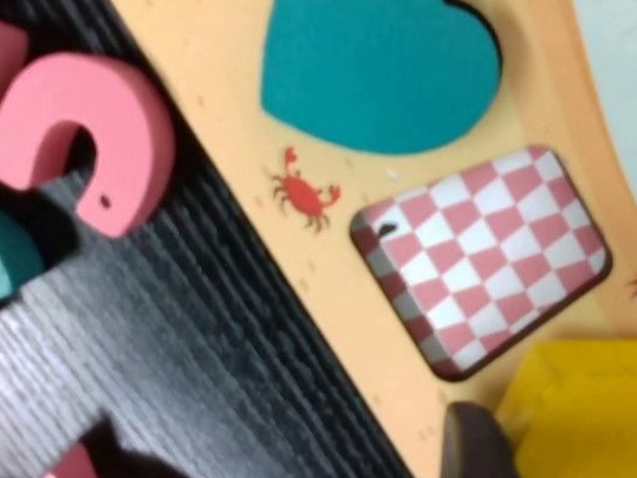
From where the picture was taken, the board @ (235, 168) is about 0.115 metres away.
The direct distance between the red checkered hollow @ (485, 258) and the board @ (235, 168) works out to 0.043 metres.
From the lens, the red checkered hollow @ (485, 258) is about 0.117 metres away.
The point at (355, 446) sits 0.132 metres from the camera.
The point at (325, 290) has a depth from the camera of 0.120 metres.
